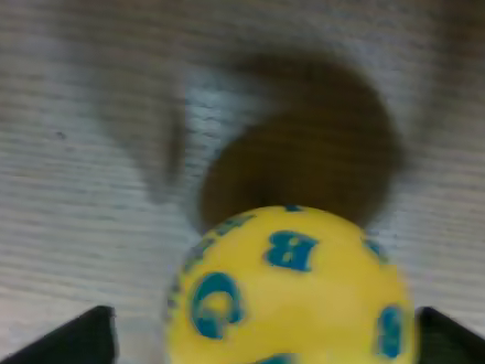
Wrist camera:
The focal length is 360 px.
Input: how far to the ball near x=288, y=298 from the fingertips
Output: About 2.8 cm.
